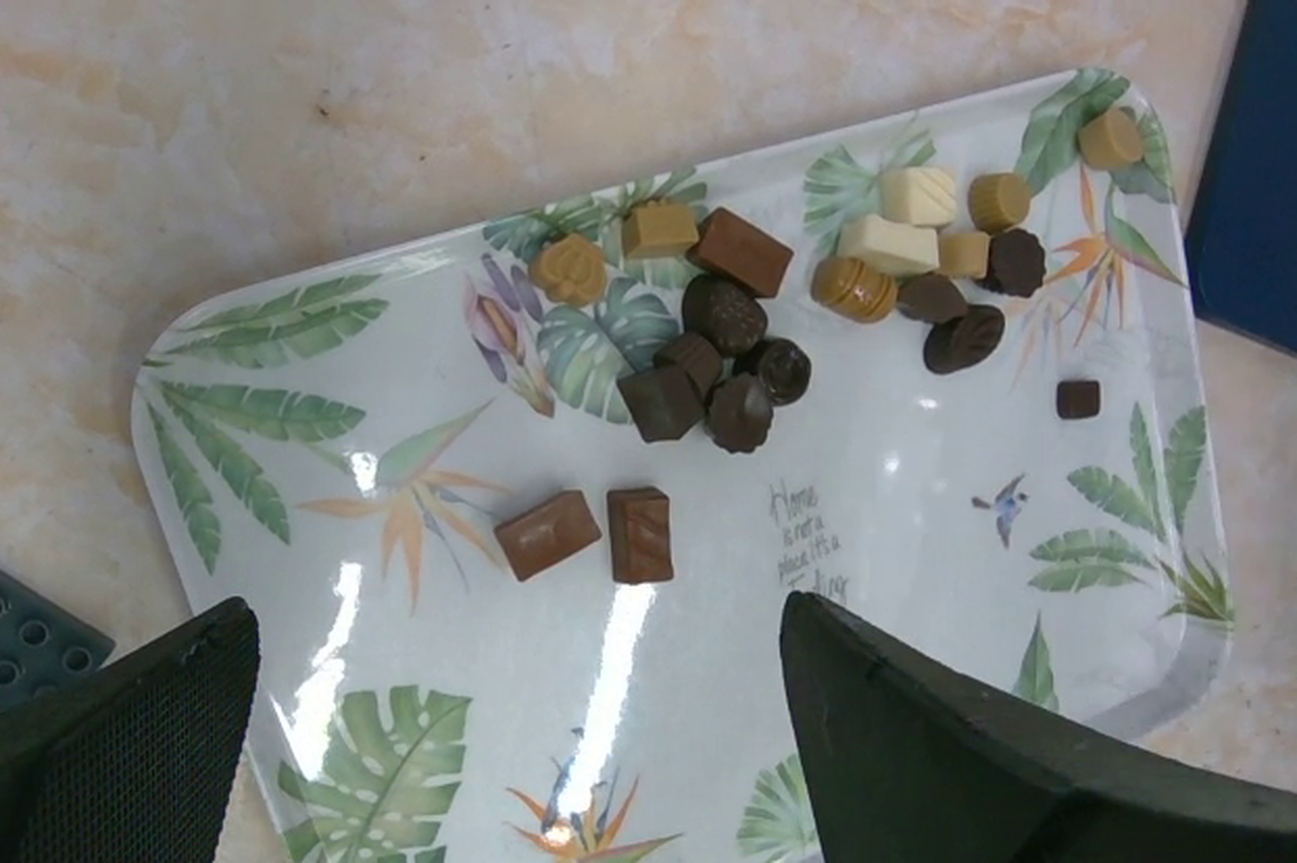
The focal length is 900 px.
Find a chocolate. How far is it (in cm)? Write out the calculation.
Position in the image: (557, 530)
Opposite edges: (505, 556), (589, 511)
Span in pixels = sqrt((589 - 505)^2 + (556 - 511)^2) = 95 px
Real span: about 3.5 cm
Depth = focal length * real span / span in pixels = 900 * 3.5 / 95 = 33.2 cm
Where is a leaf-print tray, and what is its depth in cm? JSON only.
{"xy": [526, 761], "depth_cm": 35.4}
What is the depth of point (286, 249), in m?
0.314
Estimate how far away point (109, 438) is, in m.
0.305
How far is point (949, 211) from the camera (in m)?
0.364
